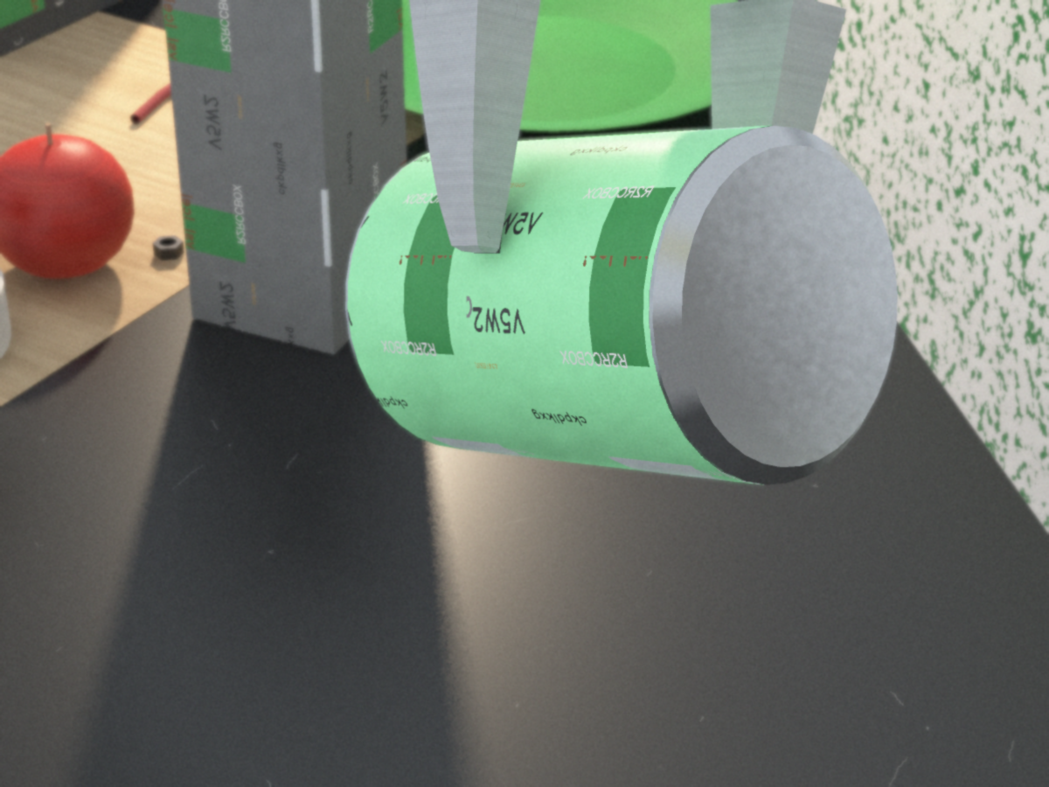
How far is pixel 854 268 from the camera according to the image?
0.427 m

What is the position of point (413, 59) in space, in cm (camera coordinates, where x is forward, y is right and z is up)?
(117.3, -6.4, 19.3)

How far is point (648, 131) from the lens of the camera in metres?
1.109

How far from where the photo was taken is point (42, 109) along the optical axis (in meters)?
1.124

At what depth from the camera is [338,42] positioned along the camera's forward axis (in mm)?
846

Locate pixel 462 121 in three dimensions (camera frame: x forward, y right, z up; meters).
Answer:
(0.421, -0.013, 0.056)

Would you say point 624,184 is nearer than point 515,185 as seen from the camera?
Yes

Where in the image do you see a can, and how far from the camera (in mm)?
(636,306), 398 mm

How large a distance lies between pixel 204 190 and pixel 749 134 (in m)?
0.522

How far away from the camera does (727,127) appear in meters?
0.485

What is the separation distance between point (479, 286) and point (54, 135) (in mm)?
569

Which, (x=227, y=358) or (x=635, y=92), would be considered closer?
(x=227, y=358)

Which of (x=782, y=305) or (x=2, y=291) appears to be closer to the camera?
(x=782, y=305)

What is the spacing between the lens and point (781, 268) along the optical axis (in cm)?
41.2

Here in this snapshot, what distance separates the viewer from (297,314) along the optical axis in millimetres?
909

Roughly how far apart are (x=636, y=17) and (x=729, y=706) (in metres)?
0.608

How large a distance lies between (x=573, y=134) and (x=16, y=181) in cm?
31.7

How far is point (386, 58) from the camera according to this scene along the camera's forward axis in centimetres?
89.0
